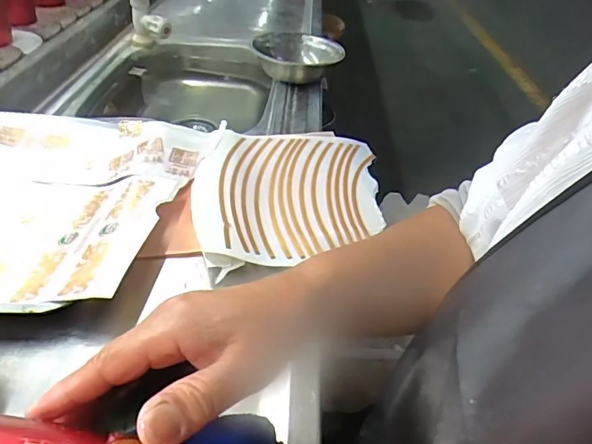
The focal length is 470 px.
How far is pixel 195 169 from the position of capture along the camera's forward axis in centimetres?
56.8

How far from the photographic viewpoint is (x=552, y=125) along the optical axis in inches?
9.45

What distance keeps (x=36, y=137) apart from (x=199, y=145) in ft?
0.72

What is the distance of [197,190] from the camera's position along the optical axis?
1.795 feet

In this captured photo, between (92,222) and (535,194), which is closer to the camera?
(535,194)

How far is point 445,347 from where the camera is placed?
0.813ft

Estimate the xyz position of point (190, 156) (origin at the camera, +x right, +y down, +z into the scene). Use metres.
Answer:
(-0.131, -0.082, 0.585)

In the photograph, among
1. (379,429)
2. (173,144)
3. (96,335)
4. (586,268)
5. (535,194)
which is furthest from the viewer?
(173,144)

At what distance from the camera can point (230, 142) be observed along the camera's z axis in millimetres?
608

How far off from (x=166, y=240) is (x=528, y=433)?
37.5 centimetres

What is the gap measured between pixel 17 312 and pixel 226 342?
0.24m

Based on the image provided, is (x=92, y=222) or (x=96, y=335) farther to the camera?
(x=92, y=222)

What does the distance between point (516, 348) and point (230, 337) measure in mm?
126

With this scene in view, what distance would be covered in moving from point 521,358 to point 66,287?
1.138 ft

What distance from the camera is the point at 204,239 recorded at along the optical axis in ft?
1.57

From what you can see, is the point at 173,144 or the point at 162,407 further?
the point at 173,144

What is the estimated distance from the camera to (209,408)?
206 millimetres

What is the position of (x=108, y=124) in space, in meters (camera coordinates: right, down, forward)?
(-0.260, -0.135, 0.651)

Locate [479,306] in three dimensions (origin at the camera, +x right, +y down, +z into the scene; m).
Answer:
(0.092, 0.042, 0.235)

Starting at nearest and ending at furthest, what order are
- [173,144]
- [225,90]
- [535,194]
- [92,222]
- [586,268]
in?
[586,268]
[535,194]
[92,222]
[173,144]
[225,90]

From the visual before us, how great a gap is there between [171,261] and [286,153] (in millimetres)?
218

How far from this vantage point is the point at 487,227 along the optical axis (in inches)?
11.76

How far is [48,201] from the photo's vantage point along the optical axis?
0.53 m
